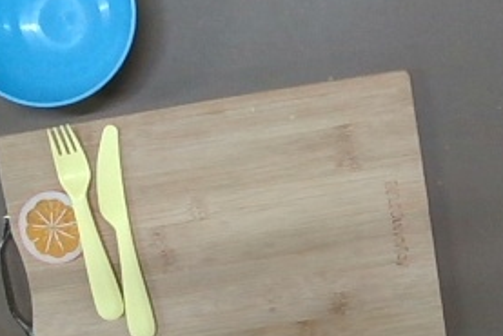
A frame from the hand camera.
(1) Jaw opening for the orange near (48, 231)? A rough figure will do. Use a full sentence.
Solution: The span of the orange near (48, 231) from edge to edge is 5 cm.
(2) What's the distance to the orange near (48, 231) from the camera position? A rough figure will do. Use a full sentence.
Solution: The distance between the camera and the orange near (48, 231) comes out to 55 cm.
